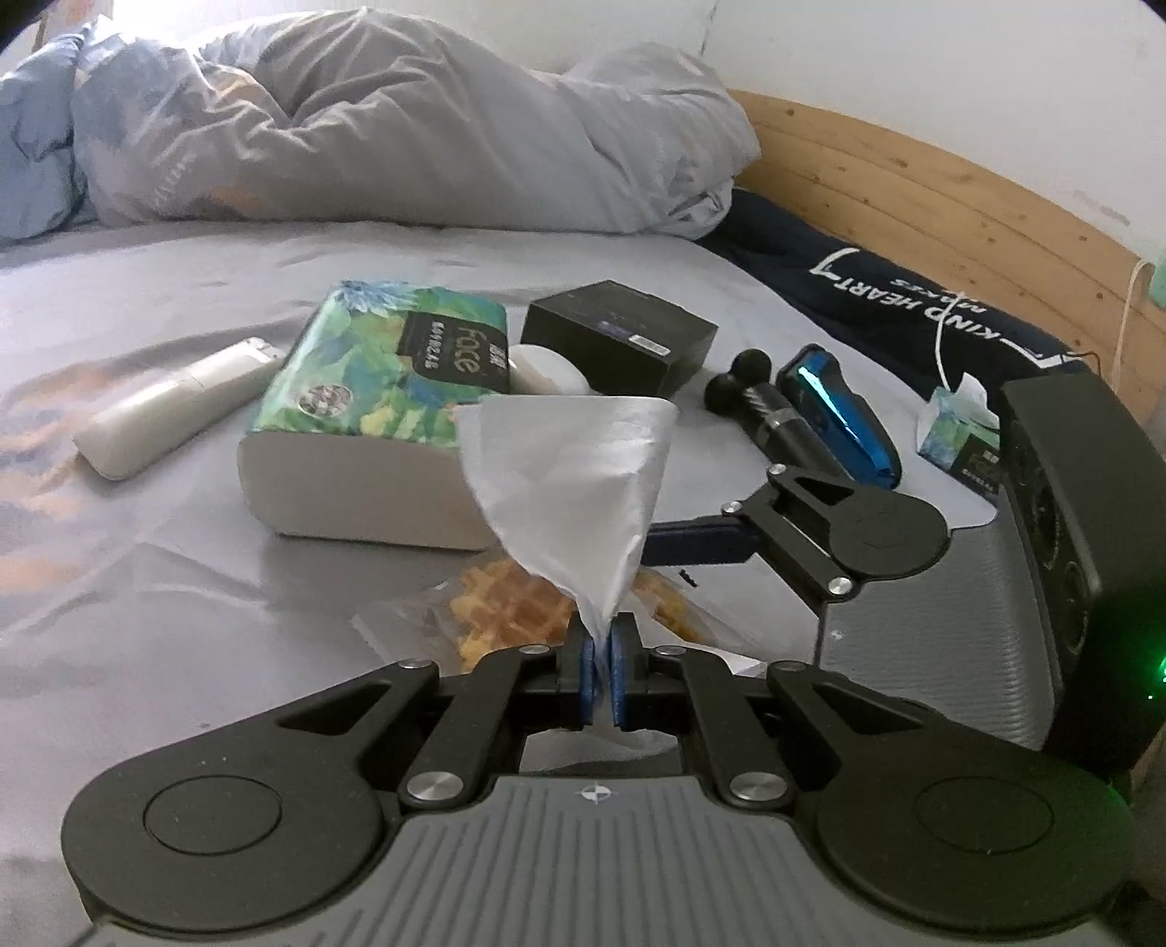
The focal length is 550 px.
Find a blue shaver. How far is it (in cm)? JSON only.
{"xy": [839, 416], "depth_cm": 37.1}
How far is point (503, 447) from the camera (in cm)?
15.1
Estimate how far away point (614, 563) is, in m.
0.141
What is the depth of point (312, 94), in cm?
50.3
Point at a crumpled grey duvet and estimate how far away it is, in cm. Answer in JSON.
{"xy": [401, 132], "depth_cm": 48.3}
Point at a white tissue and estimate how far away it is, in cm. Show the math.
Location: (576, 496)
Endpoints: (459, 452), (647, 530)
Size in the image = √((647 − 459)² + (530 − 452)²) = 204 px
True size ≈ 5.6 cm
Depth = focal length × true size / size in the image = 550 × 5.6 / 204 = 15.1 cm
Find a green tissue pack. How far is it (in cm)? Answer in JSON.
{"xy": [380, 409], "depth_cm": 17.3}
